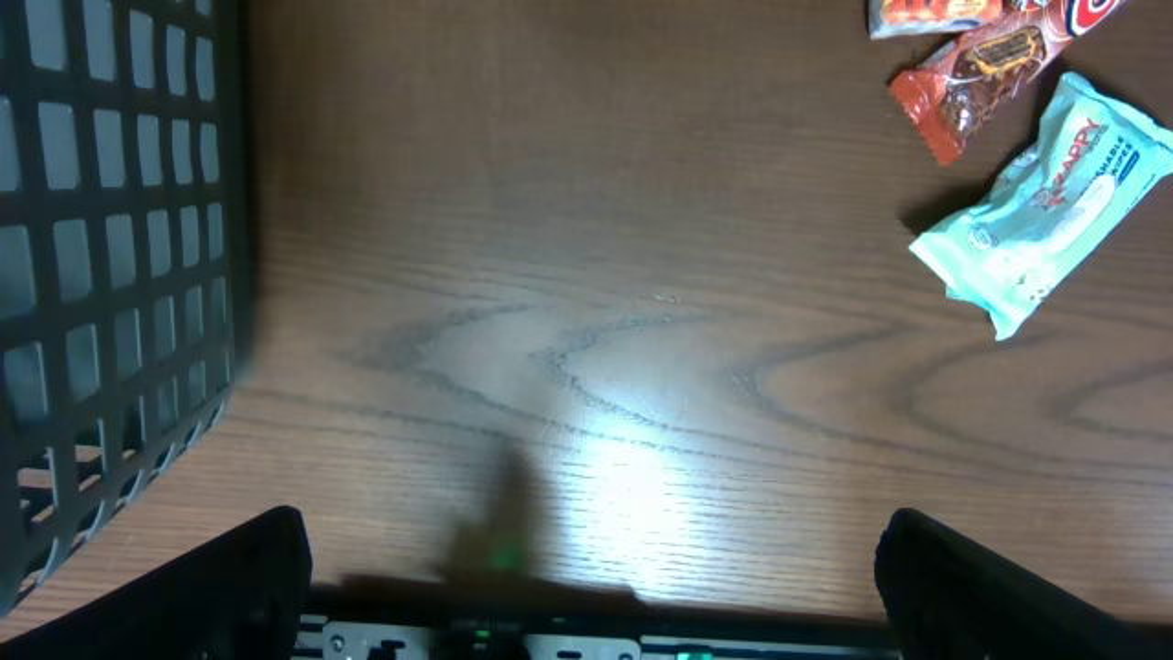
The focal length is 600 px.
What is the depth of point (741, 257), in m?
0.33
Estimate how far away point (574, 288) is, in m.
0.34
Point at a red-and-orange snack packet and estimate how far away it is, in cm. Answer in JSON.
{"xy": [975, 74], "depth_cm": 28.9}
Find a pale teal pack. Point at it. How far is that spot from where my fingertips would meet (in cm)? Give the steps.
Where the fingertips would meet: pixel (584, 542), depth ≈ 9.5 cm
Pale teal pack: pixel (1003, 248), depth ≈ 29.1 cm
Ahead = object depth - fingertip depth = 29.1 - 9.5 = 19.6 cm
Right of the fingertips ≈ 20.5 cm
Down from the fingertips ≈ -7.5 cm
Total distance = √(ahead² + right² + down²) = √(19.6² + 20.5² + (-7.5)²) = 29.3 cm
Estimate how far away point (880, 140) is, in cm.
31.6
